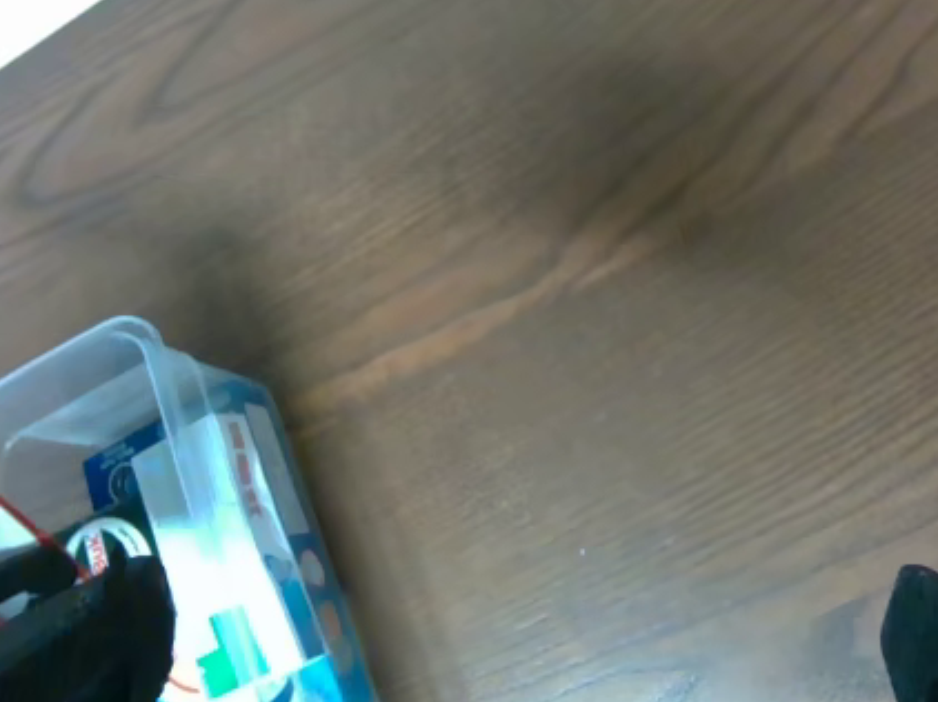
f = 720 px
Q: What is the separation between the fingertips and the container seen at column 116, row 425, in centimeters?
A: about 33.2 cm
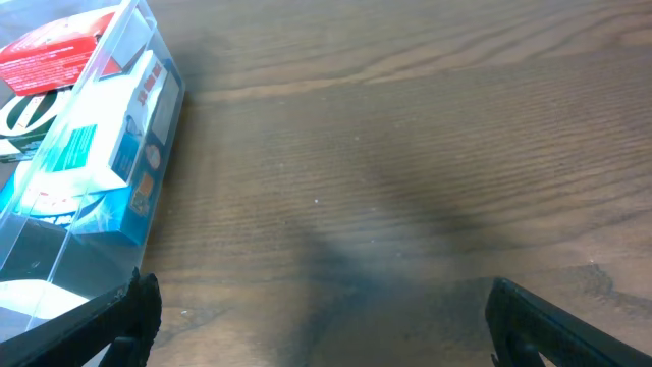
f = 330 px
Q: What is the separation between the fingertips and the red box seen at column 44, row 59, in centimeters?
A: about 26.3 cm
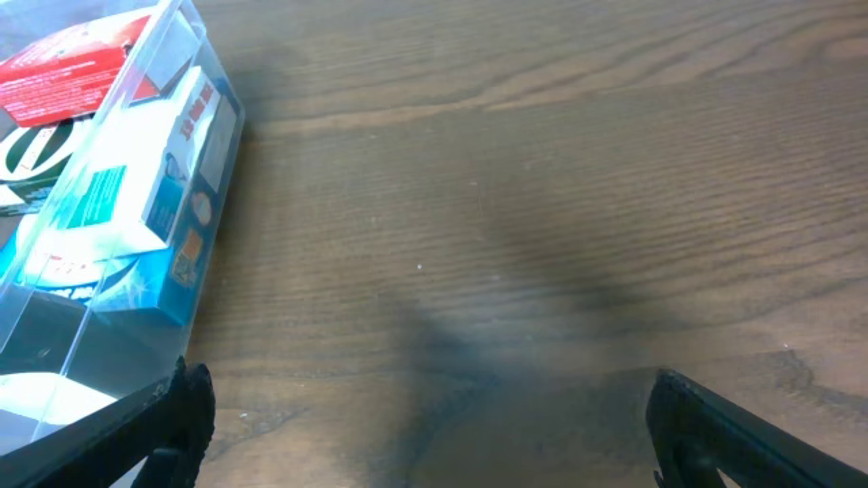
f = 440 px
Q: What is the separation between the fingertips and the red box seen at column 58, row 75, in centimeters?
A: about 26.4 cm
